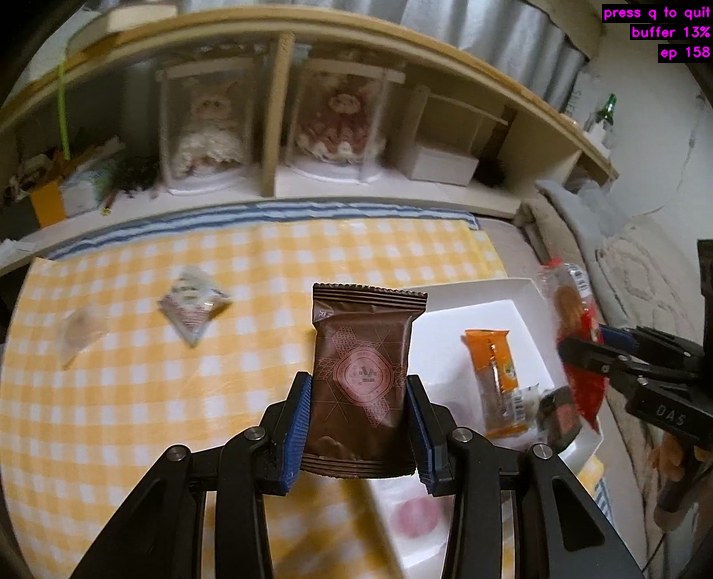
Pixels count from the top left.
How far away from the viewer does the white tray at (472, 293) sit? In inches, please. About 13.2 inches.
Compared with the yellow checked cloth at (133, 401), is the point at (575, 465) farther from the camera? Yep.
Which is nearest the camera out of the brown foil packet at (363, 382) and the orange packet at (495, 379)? The brown foil packet.
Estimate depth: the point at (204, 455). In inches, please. About 2.6 inches.
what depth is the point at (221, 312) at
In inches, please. About 10.3 inches.
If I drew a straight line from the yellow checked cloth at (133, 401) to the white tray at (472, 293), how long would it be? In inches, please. About 15.3 inches.
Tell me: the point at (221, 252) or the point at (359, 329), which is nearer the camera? The point at (359, 329).
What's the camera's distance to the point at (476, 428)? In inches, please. About 10.4 inches.
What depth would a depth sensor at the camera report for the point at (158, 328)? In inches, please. About 9.1 inches.
